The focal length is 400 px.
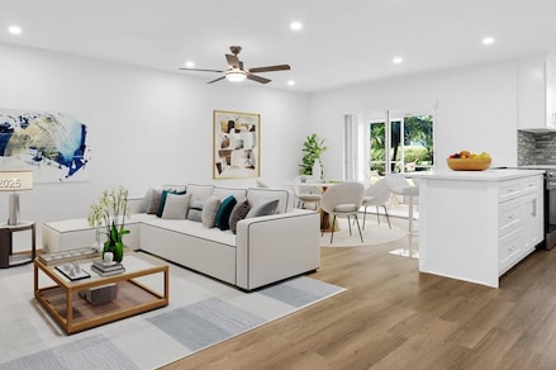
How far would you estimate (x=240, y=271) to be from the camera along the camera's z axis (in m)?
3.56

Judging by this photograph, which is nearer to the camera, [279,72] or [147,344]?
[147,344]

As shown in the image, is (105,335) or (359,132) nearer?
(105,335)

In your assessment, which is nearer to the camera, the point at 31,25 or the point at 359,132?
the point at 31,25

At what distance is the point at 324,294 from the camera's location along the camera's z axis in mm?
3491

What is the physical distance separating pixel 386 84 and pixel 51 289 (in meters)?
6.47

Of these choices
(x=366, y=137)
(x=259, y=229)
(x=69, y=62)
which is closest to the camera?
(x=259, y=229)

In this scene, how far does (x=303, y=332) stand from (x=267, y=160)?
566cm

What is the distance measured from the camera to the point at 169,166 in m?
6.63

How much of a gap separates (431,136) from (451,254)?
12.6ft

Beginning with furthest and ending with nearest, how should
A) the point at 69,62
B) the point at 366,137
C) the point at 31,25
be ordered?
1. the point at 366,137
2. the point at 69,62
3. the point at 31,25

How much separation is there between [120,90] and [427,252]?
189 inches

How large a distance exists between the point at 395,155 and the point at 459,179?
13.6 feet

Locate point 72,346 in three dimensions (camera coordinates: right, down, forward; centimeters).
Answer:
(-130, 102, 251)

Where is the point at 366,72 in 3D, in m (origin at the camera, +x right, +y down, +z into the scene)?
(1.53, -1.95, 7.06)

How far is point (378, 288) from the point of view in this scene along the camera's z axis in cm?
368

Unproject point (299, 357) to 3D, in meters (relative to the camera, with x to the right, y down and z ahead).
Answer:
(0.12, 1.03, 2.41)

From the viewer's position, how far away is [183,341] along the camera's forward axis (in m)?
2.60

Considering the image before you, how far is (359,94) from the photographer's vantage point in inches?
319

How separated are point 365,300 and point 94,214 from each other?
2.36 m

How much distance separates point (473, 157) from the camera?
415 cm

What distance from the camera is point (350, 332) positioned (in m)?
2.76

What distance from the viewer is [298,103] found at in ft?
28.8
